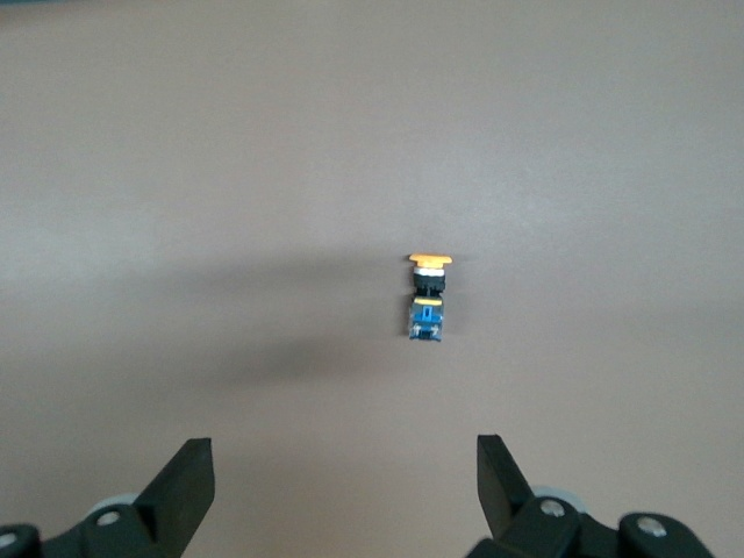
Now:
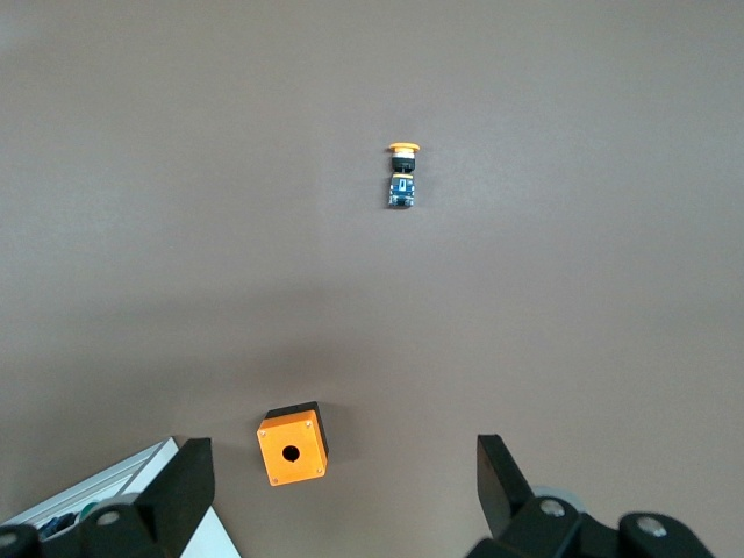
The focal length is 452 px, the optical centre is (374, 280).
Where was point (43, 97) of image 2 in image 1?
out of view
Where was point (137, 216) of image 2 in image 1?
[81, 336]
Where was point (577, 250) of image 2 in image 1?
[667, 396]
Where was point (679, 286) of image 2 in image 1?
out of view
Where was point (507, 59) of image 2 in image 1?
[575, 138]
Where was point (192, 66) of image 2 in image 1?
[152, 146]
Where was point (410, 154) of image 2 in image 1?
[439, 270]
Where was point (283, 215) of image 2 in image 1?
[267, 340]
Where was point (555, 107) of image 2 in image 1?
[641, 203]
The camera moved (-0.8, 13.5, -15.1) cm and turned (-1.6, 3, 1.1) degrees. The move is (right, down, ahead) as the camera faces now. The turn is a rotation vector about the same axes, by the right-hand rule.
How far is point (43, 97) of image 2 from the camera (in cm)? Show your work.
Match in image 1: out of view, so can't triangulate
Estimated depth ~ 57.1 cm
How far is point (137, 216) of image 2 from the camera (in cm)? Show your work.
Match in image 1: (81, 336)
Lens distortion: small
Corrected for the turn = (81, 336) rotated by (1.6, -3, -1.1) degrees = (48, 331)
Parallax in y = 331 - 216 = 115 px
Pixels from centre = 331 - 280 = 51 px
Depth = (focal length * move down - pixels from centre * move ahead) / parallax = (452 * 13.5 - 51 * (-15.1)) / 115 = (6102 - (-770.1)) / 115 = 6872.1 / 115 = 59.8 cm
